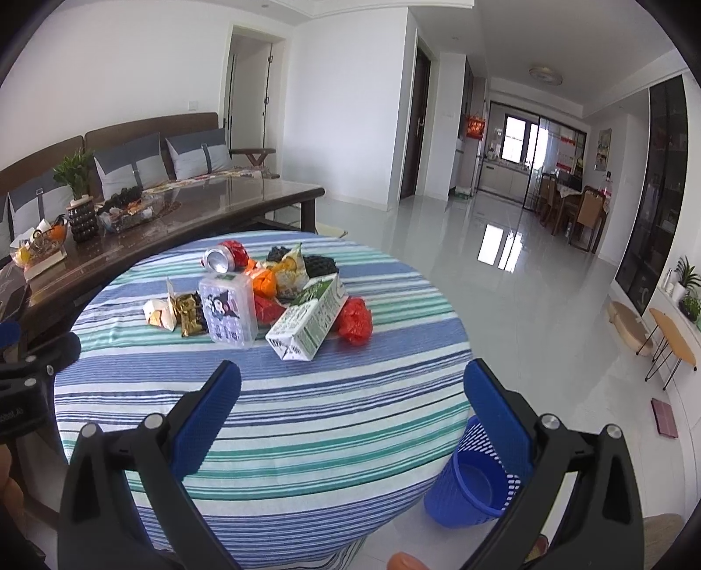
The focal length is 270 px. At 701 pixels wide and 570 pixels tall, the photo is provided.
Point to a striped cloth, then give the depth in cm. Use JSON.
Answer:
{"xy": [333, 421], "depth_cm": 23.7}

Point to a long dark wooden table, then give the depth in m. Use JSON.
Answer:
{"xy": [210, 211], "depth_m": 0.710}

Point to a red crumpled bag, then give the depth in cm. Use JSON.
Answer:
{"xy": [356, 320], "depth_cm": 33.4}

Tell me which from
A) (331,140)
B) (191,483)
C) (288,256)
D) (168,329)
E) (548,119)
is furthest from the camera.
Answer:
(548,119)

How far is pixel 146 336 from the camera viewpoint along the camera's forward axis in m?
0.298

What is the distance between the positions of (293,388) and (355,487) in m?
0.124

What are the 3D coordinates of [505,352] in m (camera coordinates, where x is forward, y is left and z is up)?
(1.010, -0.691, -0.267)

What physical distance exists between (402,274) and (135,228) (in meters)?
0.737

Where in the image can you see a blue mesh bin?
(471, 478)

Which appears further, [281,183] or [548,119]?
[548,119]

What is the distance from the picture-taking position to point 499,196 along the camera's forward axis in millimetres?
4648

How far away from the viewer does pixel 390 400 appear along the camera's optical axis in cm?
26.4

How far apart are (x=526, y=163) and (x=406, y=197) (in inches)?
127.31

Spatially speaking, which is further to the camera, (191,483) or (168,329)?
(168,329)

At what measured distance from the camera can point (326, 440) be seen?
0.218 meters

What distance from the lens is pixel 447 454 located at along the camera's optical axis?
20.7 cm

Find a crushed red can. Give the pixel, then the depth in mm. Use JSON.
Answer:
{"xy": [224, 258], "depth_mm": 433}

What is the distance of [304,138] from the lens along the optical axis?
269.2 cm

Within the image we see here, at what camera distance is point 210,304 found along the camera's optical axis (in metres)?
0.283

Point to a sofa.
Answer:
[132, 149]

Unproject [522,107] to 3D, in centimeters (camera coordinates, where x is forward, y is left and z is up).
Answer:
(337.6, -331.0, 345.9)

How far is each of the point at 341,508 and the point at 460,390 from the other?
7.37 inches

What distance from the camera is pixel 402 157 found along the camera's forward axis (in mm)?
2569
